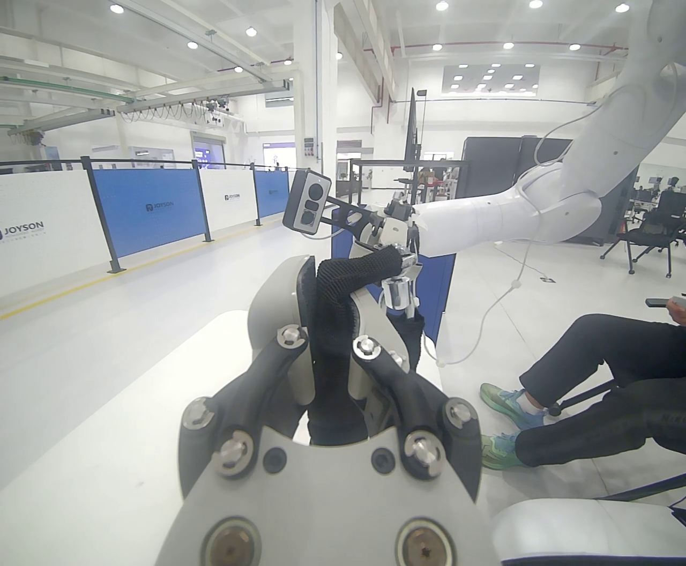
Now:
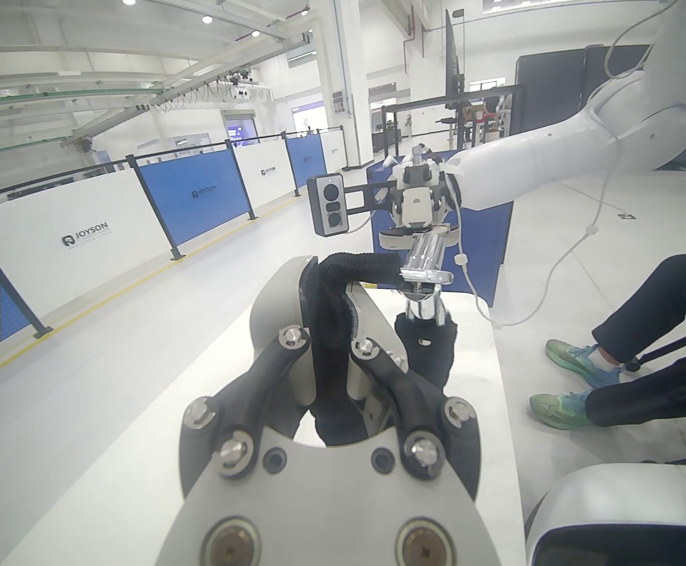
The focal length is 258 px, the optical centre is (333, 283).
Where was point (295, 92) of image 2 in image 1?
[268, 130]
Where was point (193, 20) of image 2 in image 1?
[179, 42]
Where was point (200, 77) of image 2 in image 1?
[175, 97]
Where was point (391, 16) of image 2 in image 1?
[364, 83]
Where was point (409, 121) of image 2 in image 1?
[370, 175]
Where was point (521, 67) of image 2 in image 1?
[467, 146]
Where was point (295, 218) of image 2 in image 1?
[254, 246]
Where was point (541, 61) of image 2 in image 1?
[484, 143]
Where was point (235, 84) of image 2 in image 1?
[210, 110]
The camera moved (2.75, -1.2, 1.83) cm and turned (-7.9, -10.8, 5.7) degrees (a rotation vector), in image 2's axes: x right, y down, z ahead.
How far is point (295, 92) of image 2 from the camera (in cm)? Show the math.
Match in image 1: (268, 130)
Lens distortion: small
Without the rotation = (268, 130) rotated by (7.9, 10.8, -5.7) degrees = (297, 90)
Disparity in x = 297 - 295 = 2 px, too small to triangulate
Estimated depth ≈ 561.3 cm
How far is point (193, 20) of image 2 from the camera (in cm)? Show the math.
Match in image 1: (179, 42)
Lens distortion: too large to triangulate
Estimated depth ≈ 407.9 cm
